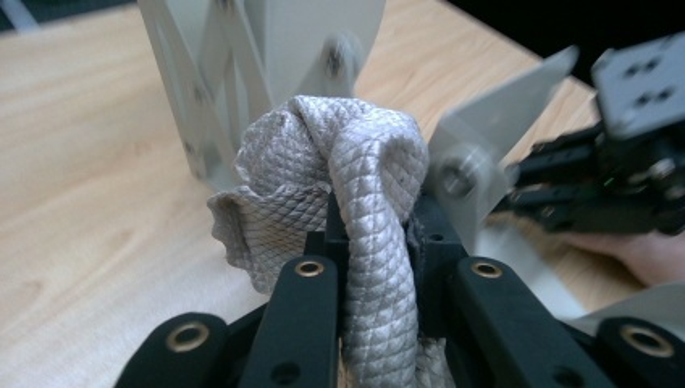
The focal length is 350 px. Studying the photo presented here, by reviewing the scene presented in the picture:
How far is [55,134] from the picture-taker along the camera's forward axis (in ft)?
0.812

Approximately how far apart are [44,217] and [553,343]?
26.8cm

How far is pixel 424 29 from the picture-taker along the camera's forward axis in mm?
421

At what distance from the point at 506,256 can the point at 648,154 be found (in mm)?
111

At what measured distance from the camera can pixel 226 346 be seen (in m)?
0.060

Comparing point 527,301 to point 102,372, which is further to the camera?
point 102,372

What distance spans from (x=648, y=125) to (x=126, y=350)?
270 mm

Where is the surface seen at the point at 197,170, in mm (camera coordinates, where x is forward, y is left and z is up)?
(238, 99, 16)

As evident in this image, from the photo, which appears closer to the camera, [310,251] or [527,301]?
[527,301]

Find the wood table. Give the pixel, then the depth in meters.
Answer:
[89, 162], 0.240 meters

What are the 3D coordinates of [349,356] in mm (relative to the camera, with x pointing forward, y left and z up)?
(73, -1, -34)

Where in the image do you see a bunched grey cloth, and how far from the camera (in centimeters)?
(356,186), 8.0 centimeters

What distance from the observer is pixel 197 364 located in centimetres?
5.3

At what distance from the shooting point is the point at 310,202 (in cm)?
10.9

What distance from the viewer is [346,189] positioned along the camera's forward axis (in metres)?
0.081

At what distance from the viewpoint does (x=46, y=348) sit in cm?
17.5

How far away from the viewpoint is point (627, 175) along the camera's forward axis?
18.2 centimetres

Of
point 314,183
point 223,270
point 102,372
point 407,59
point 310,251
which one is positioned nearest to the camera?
point 310,251

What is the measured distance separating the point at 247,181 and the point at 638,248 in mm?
235
